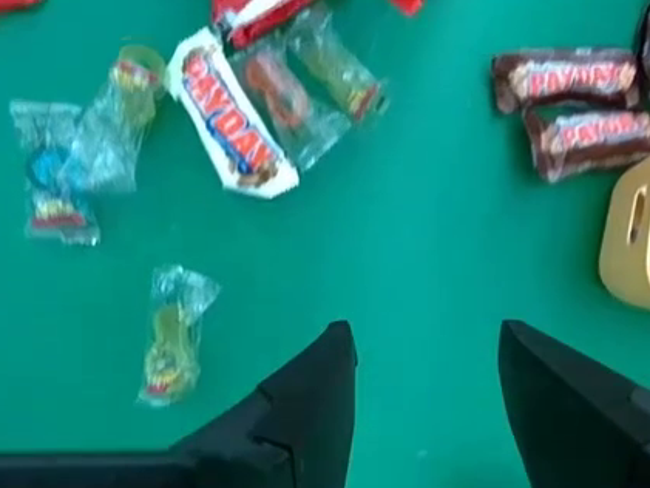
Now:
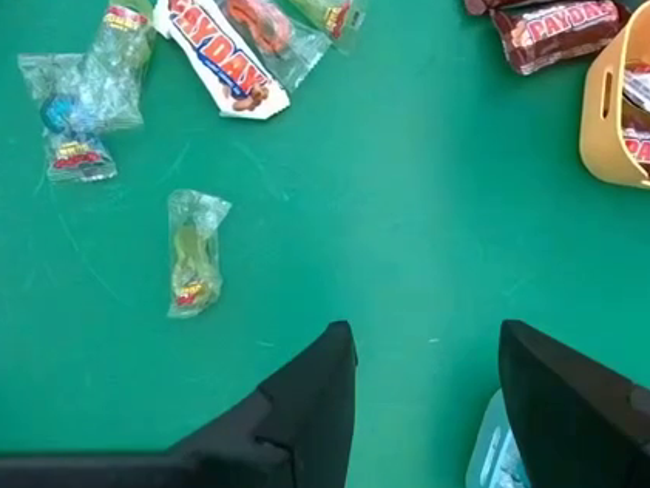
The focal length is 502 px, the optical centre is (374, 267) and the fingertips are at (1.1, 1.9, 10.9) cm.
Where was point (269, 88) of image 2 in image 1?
[279, 167]
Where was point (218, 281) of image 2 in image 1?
[195, 372]
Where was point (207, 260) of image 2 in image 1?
[187, 348]
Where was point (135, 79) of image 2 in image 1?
[135, 140]
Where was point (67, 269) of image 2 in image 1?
[30, 339]
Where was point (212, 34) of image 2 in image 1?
[224, 106]
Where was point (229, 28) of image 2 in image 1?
[243, 100]
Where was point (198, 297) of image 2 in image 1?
[171, 387]
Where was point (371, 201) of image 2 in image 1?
[372, 297]
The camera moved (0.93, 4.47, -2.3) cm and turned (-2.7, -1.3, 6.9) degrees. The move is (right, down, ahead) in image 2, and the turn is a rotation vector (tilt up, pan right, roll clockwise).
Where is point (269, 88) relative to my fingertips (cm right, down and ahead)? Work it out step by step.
Same point in image 1: (279, 167)
Lens distortion: small
Without the rotation = (279, 167) rotated by (2.7, 1.3, -6.9) degrees = (277, 154)
Parallax in y = 154 - 88 = 66 px
Pixels from centre = 154 - 267 = -113 px
Depth = (focal length * move down - pixels from centre * move ahead) / parallax = (502 * 4.47 - (-113) * (-2.3)) / 66 = (2243.94 - 259.9) / 66 = 1984.04 / 66 = 30.1 cm
Right of the camera = (x - centre x) * depth / focal length = (269 - 374) * 30.1 / 502 = -6.3 cm
Down from the camera = (y - centre y) * depth / focal length = (88 - 267) * 30.1 / 502 = -10.7 cm
From the fingertips = (right, down, depth) - fingertips = (-6.3, -10.7, 30.1) - (1.1, 1.9, 10.9) = (-7.4, -12.6, 19.2) cm
Would the fingertips close on that exact spot? no
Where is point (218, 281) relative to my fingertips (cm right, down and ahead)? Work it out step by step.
Same point in image 1: (195, 372)
Lens distortion: small
Without the rotation = (195, 372) rotated by (2.7, 1.3, -6.9) degrees = (222, 367)
Parallax in y = 367 - 281 = 86 px
Pixels from centre = 367 - 267 = 100 px
Depth = (focal length * move down - pixels from centre * move ahead) / parallax = (502 * 4.47 - 100 * (-2.3)) / 86 = (2243.94 - (-230)) / 86 = 2473.94 / 86 = 28.8 cm
Right of the camera = (x - centre x) * depth / focal length = (218 - 374) * 28.8 / 502 = -8.9 cm
Down from the camera = (y - centre y) * depth / focal length = (281 - 267) * 28.8 / 502 = 0.8 cm
From the fingertips = (right, down, depth) - fingertips = (-8.9, 0.8, 28.8) - (1.1, 1.9, 10.9) = (-10.0, -1.1, 17.9) cm
Would the fingertips close on that exact spot? no
